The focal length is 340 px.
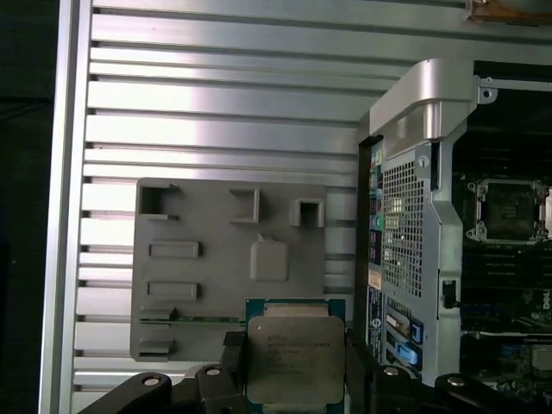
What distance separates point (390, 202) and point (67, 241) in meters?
0.357

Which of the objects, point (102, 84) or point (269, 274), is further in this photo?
point (102, 84)

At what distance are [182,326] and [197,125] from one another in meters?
0.233

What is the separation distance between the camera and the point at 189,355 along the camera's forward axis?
1.276 feet

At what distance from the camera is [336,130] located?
1.346ft

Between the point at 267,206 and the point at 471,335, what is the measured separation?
248 mm

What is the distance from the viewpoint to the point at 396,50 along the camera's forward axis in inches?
16.38

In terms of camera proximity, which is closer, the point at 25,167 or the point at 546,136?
the point at 546,136

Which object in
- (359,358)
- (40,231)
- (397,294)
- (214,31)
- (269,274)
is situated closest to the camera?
(359,358)

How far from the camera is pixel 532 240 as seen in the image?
39.5 centimetres

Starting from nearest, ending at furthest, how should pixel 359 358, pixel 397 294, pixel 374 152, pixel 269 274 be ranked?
pixel 359 358 → pixel 269 274 → pixel 397 294 → pixel 374 152

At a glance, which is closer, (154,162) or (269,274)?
(269,274)

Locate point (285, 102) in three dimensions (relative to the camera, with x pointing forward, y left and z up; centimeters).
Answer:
(40.8, -1.4, 12.9)

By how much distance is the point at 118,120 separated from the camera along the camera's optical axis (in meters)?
0.397

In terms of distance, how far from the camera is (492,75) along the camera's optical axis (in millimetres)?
244

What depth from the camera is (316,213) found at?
14.73 inches

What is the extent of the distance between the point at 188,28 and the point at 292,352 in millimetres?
393

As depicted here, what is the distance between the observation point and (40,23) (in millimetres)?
1216

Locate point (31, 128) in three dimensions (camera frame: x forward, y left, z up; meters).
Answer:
(1.208, 0.867, 0.291)

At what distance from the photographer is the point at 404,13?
16.45 inches

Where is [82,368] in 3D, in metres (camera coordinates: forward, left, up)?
(0.389, 0.220, -0.182)

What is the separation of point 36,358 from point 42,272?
0.299m

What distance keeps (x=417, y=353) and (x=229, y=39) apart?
382 mm
